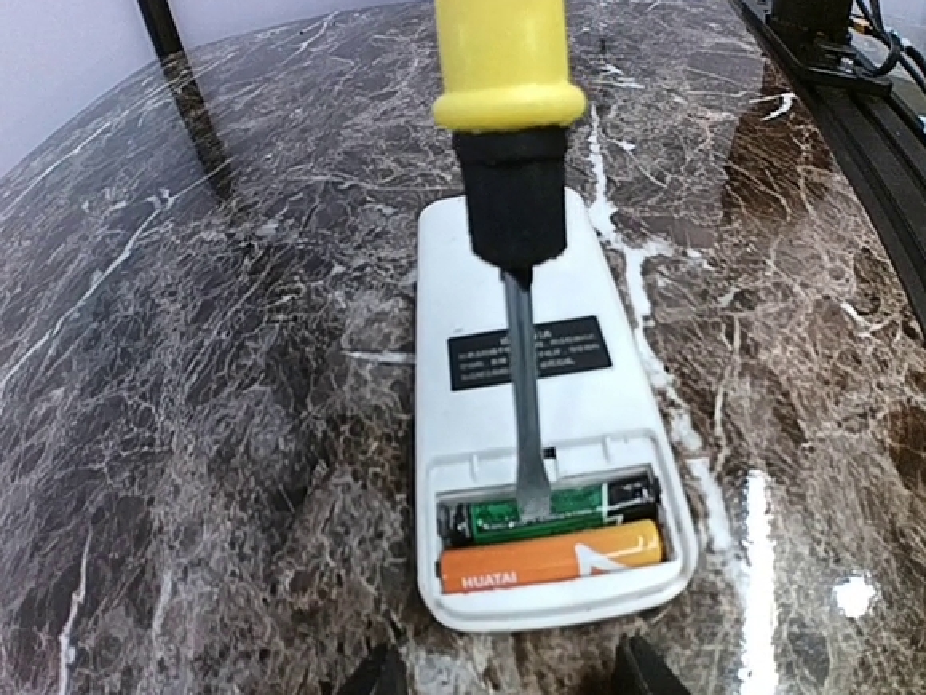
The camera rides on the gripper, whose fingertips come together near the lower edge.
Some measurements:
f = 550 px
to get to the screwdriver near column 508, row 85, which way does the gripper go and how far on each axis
left by 0.00 m, up by 0.09 m and forward by 0.00 m

